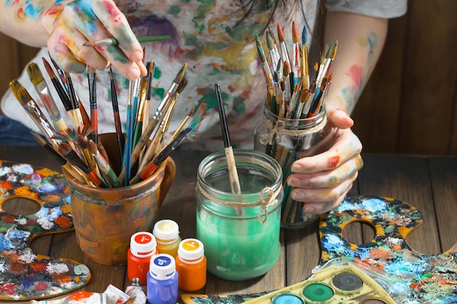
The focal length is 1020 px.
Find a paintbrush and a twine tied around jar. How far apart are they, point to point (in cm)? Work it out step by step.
Paintbrush: at (228, 149), depth ≈ 106.8 cm
Twine tied around jar: at (254, 204), depth ≈ 105.1 cm
Gap in the image plane ≈ 6.3 cm
Depth gap = 106.8 - 105.1 = 1.7 cm
Distance = √(gap in the image plane² + depth gap²) = √(6.3² + 1.7²) = 6.5 cm
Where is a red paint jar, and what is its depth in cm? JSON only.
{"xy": [140, 255], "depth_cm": 106.2}
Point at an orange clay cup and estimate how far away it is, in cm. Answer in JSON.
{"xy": [116, 211], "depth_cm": 106.3}
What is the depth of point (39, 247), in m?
1.120
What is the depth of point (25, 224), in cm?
114.3
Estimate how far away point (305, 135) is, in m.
1.111
